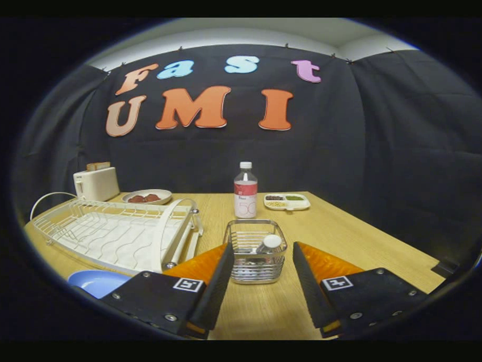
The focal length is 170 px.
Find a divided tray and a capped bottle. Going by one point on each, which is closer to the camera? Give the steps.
Divided tray: pixel (287, 201), depth ≈ 58.4 cm
Capped bottle: pixel (245, 190), depth ≈ 43.9 cm
Compare the depths: 43.9 < 58.4
Closer: capped bottle
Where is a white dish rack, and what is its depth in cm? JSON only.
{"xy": [119, 234], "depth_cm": 30.0}
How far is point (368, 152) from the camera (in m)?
0.766
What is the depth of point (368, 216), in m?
0.790
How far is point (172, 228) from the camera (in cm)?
37.3
